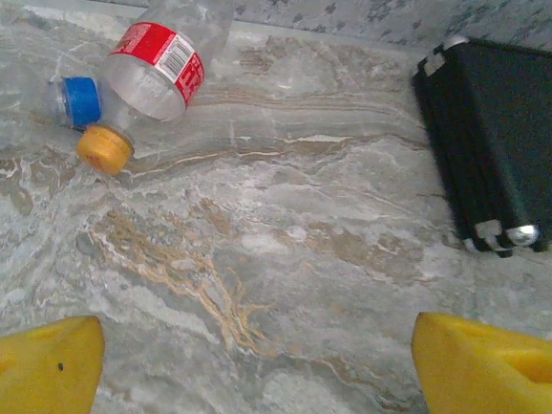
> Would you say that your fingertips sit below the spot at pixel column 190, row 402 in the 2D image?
no
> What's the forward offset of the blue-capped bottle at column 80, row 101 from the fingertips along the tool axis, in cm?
approx. 16.5 centimetres
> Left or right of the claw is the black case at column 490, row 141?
right
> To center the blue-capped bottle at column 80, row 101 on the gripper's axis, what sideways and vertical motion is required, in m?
0.110 metres left and 0.024 metres up
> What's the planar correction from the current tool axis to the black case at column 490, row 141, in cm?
20.9 centimetres right and 2.8 centimetres down
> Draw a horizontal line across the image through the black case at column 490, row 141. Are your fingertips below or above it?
below
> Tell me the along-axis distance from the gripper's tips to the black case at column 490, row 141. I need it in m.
approx. 0.252 metres
